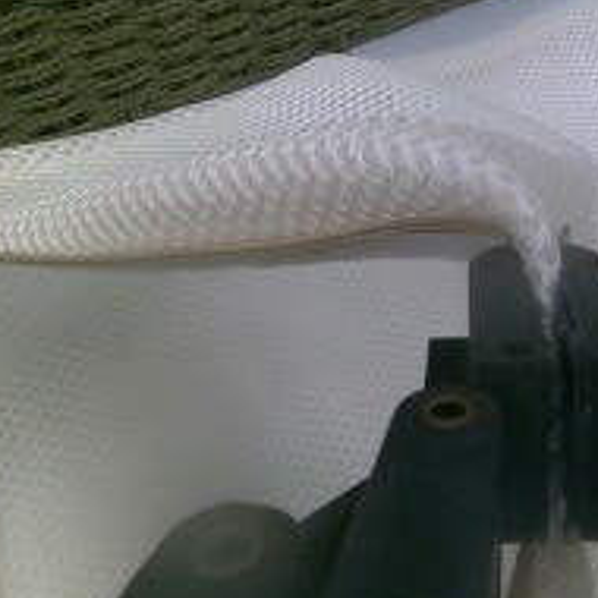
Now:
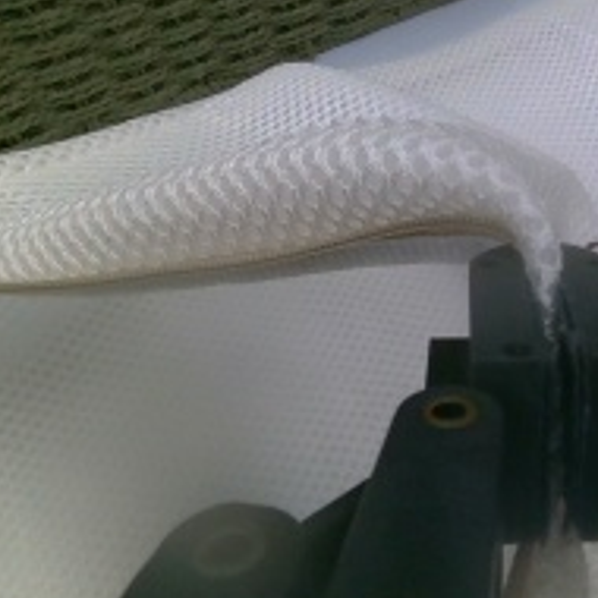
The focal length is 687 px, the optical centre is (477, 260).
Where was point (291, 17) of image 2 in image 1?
[328, 11]
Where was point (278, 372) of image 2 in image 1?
[319, 355]
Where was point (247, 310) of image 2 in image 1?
[288, 295]
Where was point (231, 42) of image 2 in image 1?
[269, 35]
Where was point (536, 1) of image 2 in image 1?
[563, 1]
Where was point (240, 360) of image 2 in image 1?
[282, 343]
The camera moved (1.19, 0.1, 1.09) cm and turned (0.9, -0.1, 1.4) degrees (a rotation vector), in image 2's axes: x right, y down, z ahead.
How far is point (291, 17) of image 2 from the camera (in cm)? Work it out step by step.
In image 1: (328, 11)
Lens distortion: small
With the camera's turn undone = (328, 11) rotated by (-0.9, 0.1, -1.4) degrees = (324, 27)
Parallax in x = 324 - 291 = 33 px
Pixels from centre = 324 - 477 = -153 px
Depth = (focal length × move right - pixels from centre × move ahead) / parallax = (687 × 1.19 - (-153) × 1.09) / 33 = (817.53 - (-166.77)) / 33 = 984.3 / 33 = 29.8 cm
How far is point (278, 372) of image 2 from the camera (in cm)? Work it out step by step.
In image 1: (319, 355)
Lens distortion: small
With the camera's turn undone = (319, 355) rotated by (-0.9, 0.1, -1.4) degrees = (322, 370)
Parallax in x = 322 - 278 = 44 px
Pixels from centre = 322 - 477 = -155 px
Depth = (focal length × move right - pixels from centre × move ahead) / parallax = (687 × 1.19 - (-155) × 1.09) / 44 = (817.53 - (-168.95)) / 44 = 986.48 / 44 = 22.4 cm
